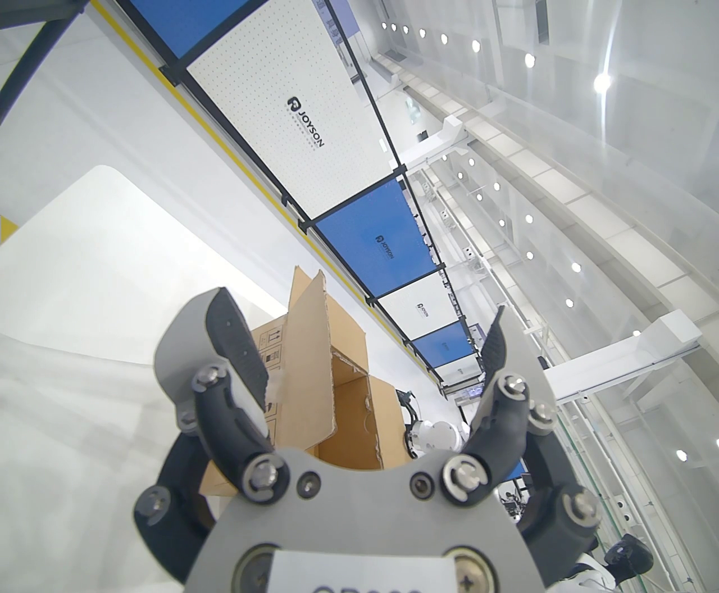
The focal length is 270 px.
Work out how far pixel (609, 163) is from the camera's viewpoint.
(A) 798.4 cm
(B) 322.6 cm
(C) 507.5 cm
C
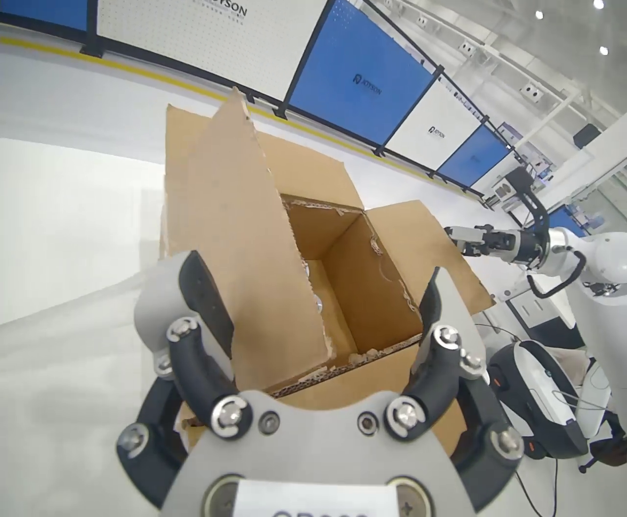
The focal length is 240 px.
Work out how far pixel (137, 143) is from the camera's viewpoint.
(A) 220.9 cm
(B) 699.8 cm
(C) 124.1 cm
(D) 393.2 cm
C
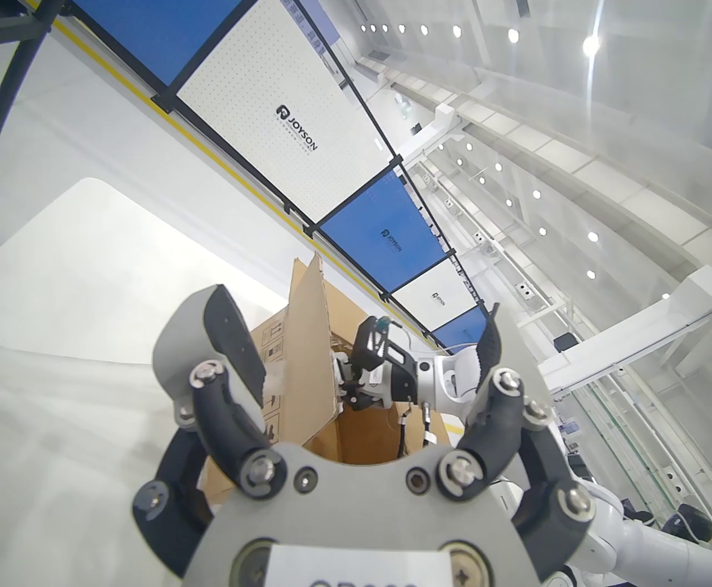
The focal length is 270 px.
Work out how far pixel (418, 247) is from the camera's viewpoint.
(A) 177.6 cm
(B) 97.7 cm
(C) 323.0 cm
C
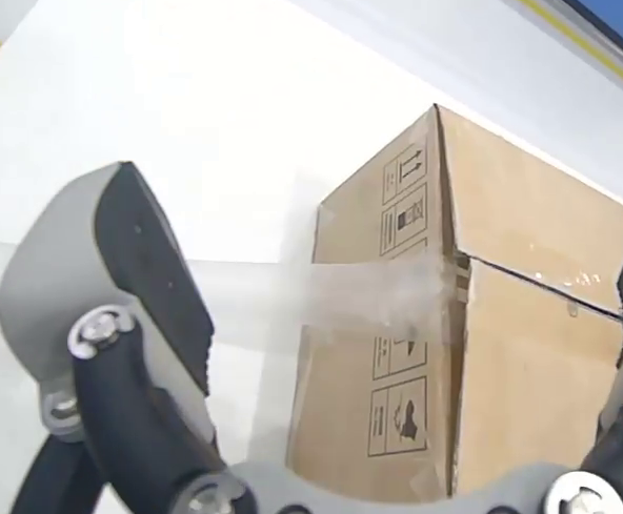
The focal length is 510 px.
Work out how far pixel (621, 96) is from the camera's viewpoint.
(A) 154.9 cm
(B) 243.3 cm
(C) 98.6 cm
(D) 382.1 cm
B
